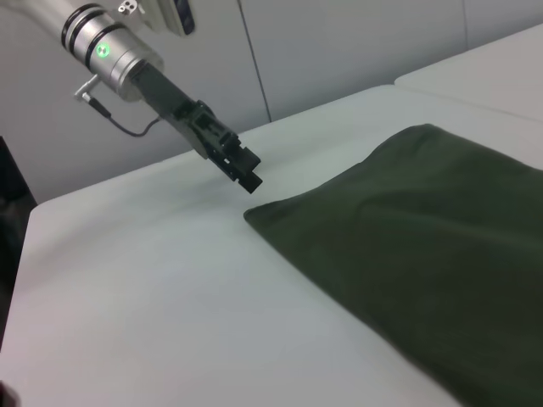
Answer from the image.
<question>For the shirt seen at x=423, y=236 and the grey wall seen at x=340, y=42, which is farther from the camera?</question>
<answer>the grey wall</answer>
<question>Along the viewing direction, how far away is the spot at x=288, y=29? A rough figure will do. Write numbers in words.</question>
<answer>eight hundred twenty-six millimetres</answer>
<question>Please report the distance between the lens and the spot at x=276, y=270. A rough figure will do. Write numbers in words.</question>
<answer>four hundred forty-two millimetres</answer>
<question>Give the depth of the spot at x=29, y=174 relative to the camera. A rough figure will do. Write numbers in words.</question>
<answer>seven hundred seventy-eight millimetres</answer>
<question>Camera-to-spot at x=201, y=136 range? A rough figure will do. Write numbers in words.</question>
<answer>five hundred five millimetres</answer>
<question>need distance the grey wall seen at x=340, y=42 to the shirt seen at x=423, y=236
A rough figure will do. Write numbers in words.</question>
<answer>five hundred thirty millimetres</answer>
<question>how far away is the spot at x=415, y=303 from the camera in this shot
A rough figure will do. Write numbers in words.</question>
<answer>three hundred fifty-five millimetres</answer>
